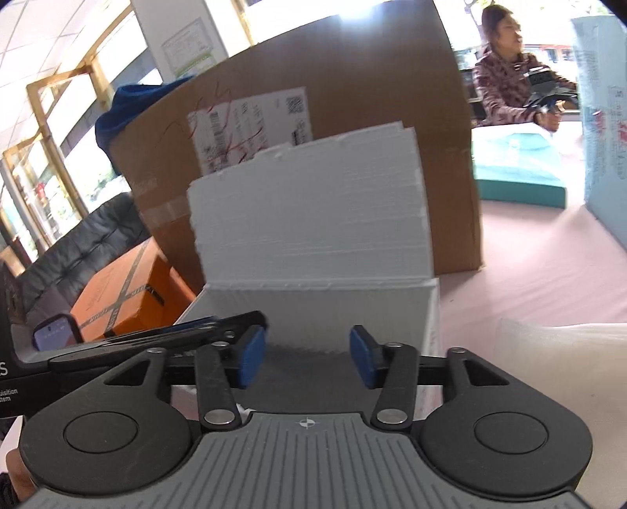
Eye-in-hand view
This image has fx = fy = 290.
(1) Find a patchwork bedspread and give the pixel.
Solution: can't see any patchwork bedspread
(2) What's the distance to the spot at (116, 110) from the camera position? A rough figure will do. Don't use digits.
Solution: eleven inches
(3) I'm wondering how far the spot at (377, 226) is from the spot at (123, 430). A rough figure will do. Don't use digits.
Solution: seven inches
(4) Find the pink tabletop and give the pixel.
Solution: (548, 281)
(5) What's the camera depth reading for the teal box seen at (517, 172)? A rough figure will do. Don't use digits.
Solution: fourteen inches
(6) What depth would a depth sensor at the camera report for the seated person? A rough figure will do. Don't use digits.
Solution: thirty-one inches
